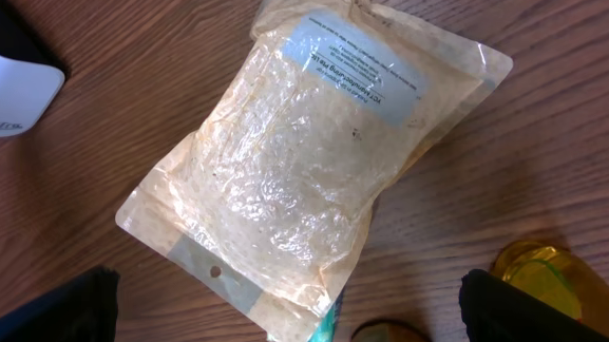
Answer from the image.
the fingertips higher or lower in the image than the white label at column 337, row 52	Lower.
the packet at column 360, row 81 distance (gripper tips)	13 centimeters.
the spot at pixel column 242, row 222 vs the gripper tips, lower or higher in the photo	Higher.
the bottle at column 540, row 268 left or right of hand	Right.
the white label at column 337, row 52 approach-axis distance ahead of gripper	12 centimeters.
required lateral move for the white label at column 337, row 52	Right.
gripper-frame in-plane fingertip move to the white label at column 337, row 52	Right 2 centimeters; up 5 centimeters.
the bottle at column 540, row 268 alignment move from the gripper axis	Right 14 centimeters; down 7 centimeters.
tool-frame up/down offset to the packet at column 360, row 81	Up 3 centimeters.
